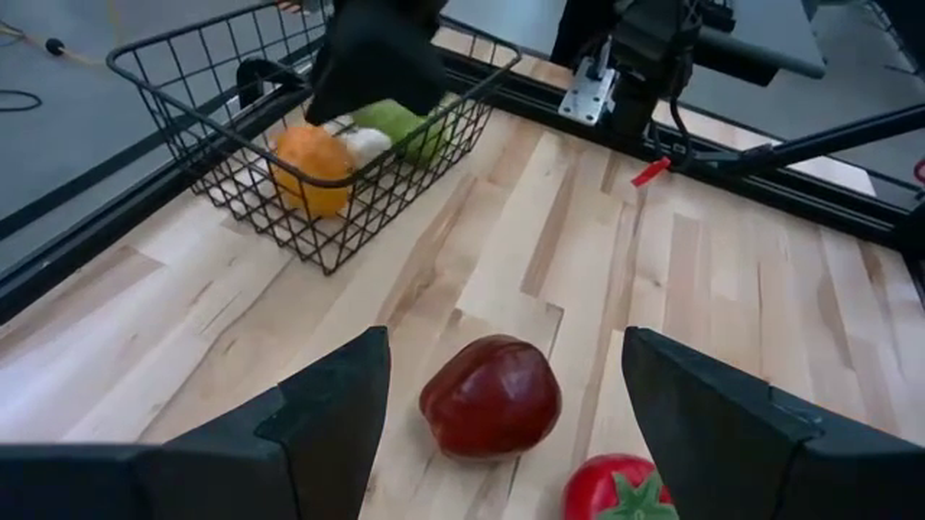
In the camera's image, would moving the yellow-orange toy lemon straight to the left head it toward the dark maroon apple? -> No.
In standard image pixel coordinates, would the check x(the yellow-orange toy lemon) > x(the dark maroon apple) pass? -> No.
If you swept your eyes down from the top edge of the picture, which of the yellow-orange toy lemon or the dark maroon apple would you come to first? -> The yellow-orange toy lemon.
